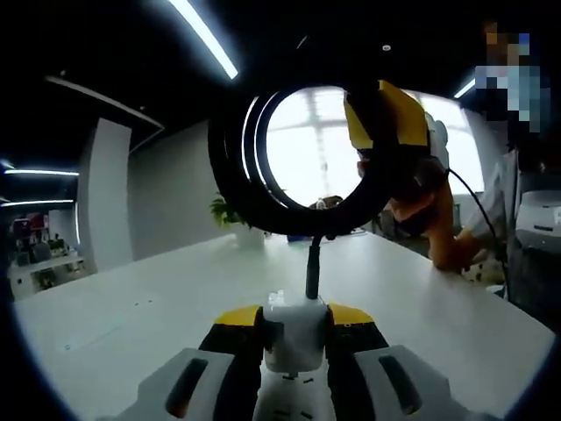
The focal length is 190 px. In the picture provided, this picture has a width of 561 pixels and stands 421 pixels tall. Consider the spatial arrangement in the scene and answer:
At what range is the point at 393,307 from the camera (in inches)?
7.95

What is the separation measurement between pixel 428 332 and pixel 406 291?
110 millimetres

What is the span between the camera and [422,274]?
269 mm

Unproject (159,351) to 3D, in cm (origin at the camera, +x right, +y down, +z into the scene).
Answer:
(-15.4, 15.5, 13.8)

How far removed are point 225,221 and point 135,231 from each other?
116.03 inches

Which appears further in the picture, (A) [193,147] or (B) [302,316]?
(A) [193,147]

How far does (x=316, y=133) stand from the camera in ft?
7.226

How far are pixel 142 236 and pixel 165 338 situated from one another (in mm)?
3340

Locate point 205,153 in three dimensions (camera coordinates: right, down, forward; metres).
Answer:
(-1.173, -0.961, 2.285)

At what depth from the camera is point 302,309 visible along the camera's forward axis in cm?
9.1

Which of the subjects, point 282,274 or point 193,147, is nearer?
point 282,274

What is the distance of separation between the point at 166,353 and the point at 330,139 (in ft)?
8.154

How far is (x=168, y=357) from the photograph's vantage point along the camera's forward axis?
0.131m

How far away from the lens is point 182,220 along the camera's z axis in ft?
7.788

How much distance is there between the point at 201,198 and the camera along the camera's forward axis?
232.3 centimetres

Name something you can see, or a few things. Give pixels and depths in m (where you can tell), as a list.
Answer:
- white charger (296, 331): 0.087 m
- white desk (158, 307): 0.253 m
- bright windows (320, 146)
- potted plant (230, 213)
- black cable (263, 188)

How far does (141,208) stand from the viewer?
245.2 centimetres

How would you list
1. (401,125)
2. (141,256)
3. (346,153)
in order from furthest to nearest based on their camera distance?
(141,256) → (346,153) → (401,125)
